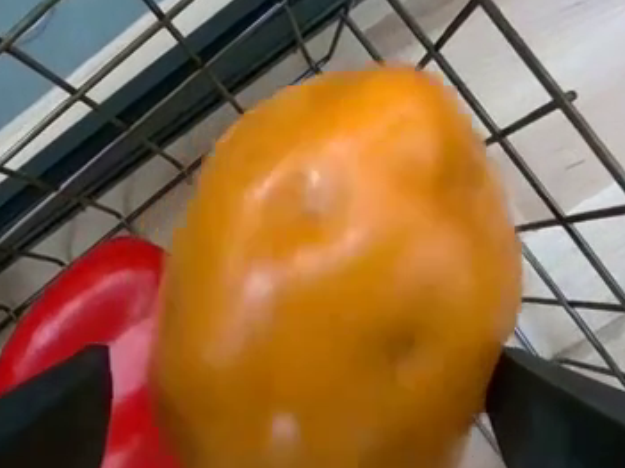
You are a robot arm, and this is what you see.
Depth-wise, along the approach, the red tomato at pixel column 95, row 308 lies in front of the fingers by 3.7 centimetres.
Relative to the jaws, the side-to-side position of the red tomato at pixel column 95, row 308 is 4.9 centimetres to the left.
